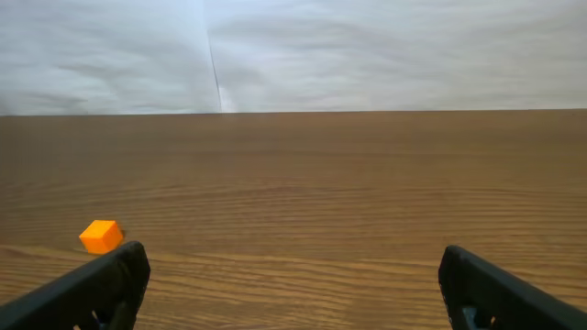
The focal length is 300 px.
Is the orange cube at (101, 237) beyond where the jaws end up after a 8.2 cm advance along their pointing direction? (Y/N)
Y

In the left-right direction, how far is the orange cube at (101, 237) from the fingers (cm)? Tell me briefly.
20.8 cm to the left, more or less.

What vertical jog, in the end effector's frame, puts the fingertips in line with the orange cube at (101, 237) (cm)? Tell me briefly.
It's 14.4 cm down in the gripper's frame.

